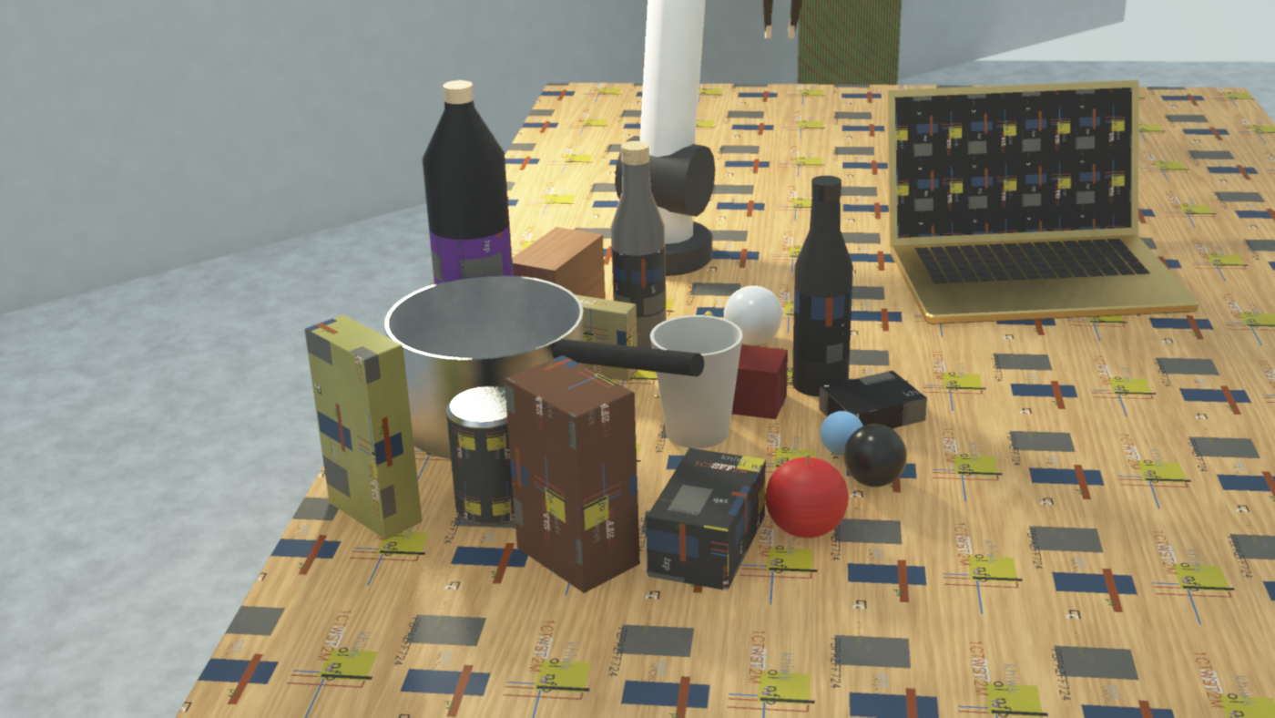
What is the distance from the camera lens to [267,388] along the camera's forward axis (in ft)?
11.598

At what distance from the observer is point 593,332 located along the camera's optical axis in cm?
162.1

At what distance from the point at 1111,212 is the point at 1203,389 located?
0.408m

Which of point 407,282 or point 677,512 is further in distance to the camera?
point 407,282

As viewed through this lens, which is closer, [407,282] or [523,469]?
[523,469]

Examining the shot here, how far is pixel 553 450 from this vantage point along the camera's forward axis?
4.093 ft

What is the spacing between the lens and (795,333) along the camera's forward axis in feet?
5.174

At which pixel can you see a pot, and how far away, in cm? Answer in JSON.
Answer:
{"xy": [494, 331], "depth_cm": 163.6}

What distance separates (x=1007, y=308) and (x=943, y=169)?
24.9 cm

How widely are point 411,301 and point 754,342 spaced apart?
1.264ft

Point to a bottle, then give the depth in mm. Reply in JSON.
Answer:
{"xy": [822, 295], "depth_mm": 1535}

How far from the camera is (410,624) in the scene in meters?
1.253

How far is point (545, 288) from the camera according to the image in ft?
5.230

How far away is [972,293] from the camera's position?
5.842ft

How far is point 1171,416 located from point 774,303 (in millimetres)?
433

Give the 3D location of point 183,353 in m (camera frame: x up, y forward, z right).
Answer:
(0.015, 3.717, -1.124)

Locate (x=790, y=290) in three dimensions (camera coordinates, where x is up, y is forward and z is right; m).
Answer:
(0.084, 1.833, 0.187)

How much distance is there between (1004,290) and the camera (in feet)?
5.864
